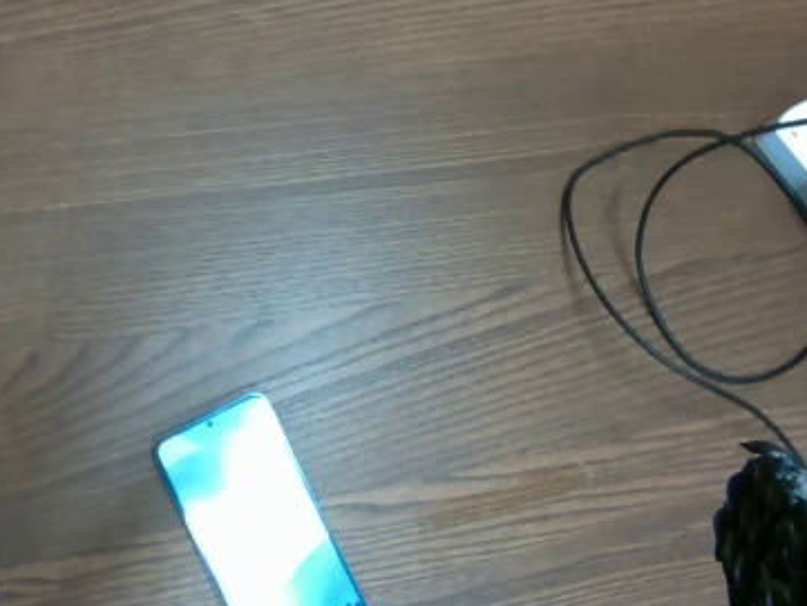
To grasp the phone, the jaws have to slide left.
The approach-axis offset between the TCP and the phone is 26.7 cm.
